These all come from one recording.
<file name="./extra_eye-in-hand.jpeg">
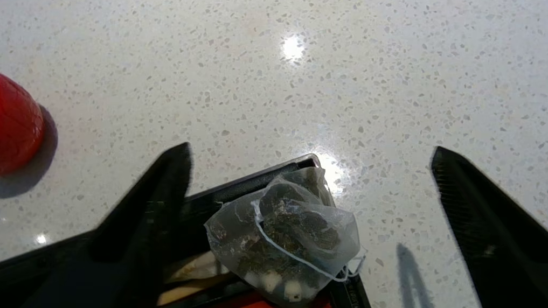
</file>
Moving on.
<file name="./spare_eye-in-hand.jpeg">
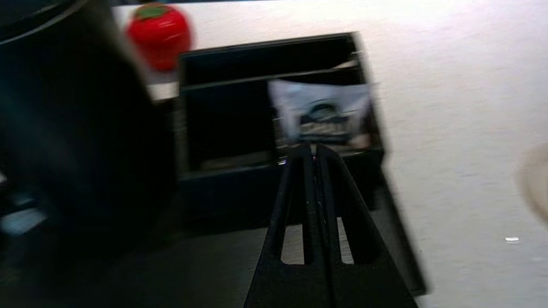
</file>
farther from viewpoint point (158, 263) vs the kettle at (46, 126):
point (158, 263)
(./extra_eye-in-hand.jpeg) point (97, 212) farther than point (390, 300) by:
4.3 centimetres
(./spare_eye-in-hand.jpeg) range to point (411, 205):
31.8 centimetres
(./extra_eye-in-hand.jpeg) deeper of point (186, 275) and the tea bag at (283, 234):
point (186, 275)
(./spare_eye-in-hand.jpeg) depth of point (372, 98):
29.0 centimetres
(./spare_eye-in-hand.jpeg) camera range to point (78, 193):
27.6 centimetres
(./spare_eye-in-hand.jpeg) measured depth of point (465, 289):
26.8 centimetres
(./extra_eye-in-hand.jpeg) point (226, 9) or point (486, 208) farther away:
point (226, 9)
